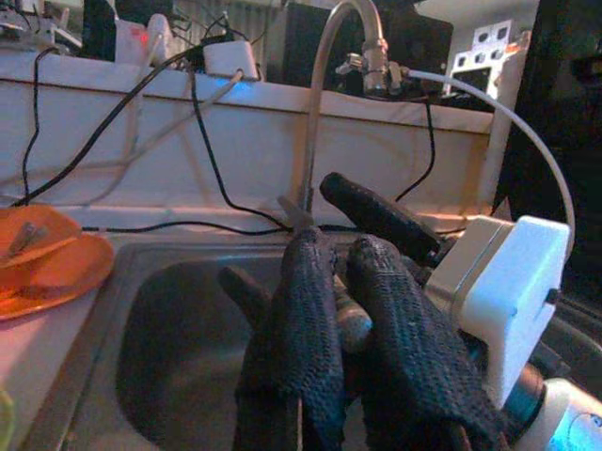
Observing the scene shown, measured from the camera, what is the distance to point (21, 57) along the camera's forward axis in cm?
44.6

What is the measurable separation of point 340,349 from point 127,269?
43.2 centimetres

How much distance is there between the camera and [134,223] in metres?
0.555

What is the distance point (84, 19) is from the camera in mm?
513

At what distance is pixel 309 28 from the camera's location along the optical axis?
621mm

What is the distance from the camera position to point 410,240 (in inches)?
7.44

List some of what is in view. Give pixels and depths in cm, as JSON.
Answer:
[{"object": "faucet", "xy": [314, 105], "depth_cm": 54.4}]

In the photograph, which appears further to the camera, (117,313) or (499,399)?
(117,313)

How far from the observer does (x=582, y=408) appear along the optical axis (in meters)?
0.152

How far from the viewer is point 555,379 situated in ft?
0.537

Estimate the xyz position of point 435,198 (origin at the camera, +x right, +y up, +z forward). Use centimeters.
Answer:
(24.7, 5.1, 71.5)

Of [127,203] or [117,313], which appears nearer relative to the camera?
[117,313]

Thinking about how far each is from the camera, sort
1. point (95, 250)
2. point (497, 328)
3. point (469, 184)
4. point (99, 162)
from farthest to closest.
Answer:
1. point (469, 184)
2. point (99, 162)
3. point (95, 250)
4. point (497, 328)

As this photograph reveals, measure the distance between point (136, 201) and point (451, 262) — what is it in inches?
20.94

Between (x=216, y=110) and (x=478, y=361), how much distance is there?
0.511m

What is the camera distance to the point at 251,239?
588mm

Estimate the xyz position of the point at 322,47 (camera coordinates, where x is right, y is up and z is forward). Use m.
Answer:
(0.022, 0.236, 0.498)
